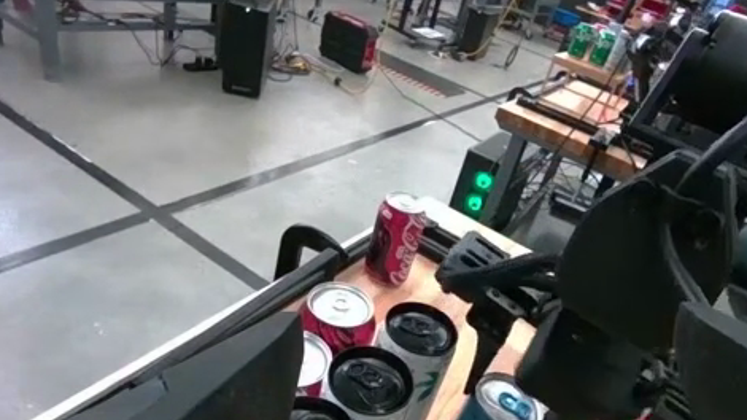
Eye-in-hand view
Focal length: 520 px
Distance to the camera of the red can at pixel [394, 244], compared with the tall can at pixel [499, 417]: farther.
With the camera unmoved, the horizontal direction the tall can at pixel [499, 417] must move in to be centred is left.
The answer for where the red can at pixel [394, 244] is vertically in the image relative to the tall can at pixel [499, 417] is up.
